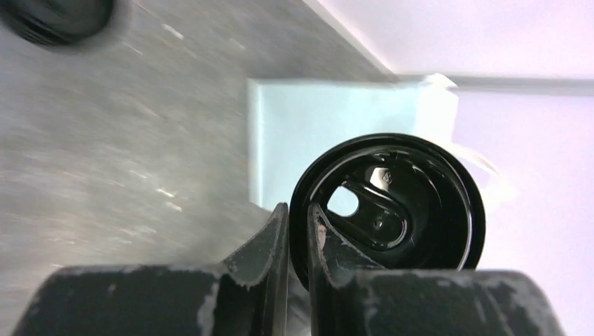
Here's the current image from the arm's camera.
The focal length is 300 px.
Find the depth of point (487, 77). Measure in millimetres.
747
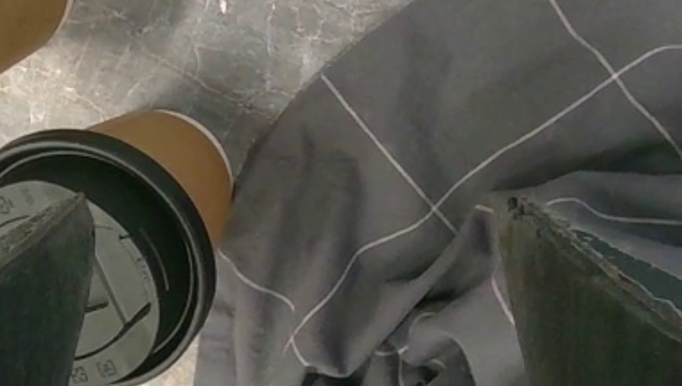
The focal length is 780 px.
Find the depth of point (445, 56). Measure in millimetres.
296
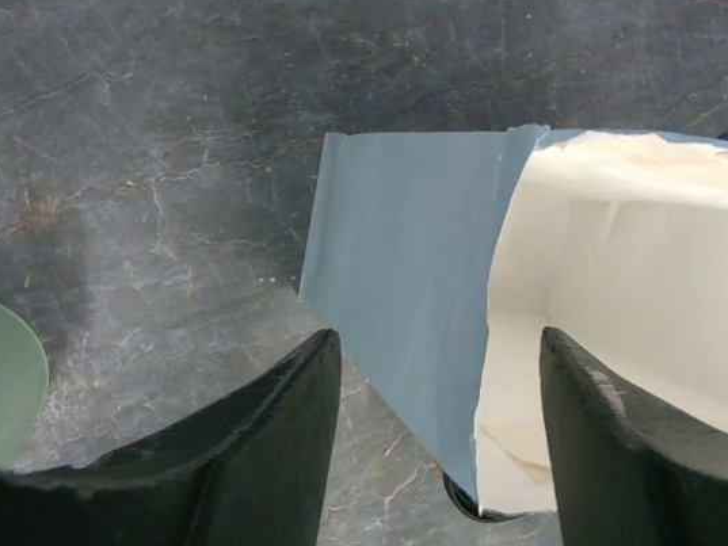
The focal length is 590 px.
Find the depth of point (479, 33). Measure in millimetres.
409
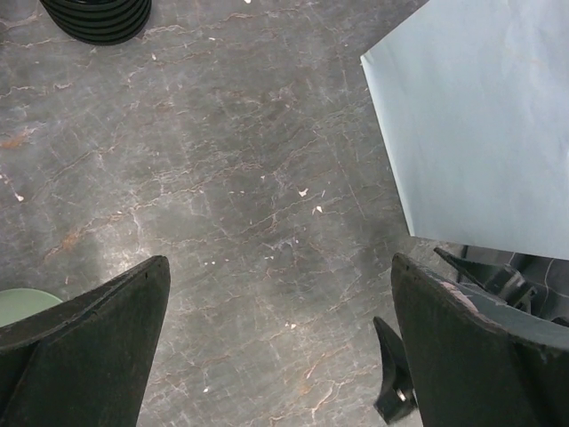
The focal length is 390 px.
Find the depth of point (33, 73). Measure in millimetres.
342
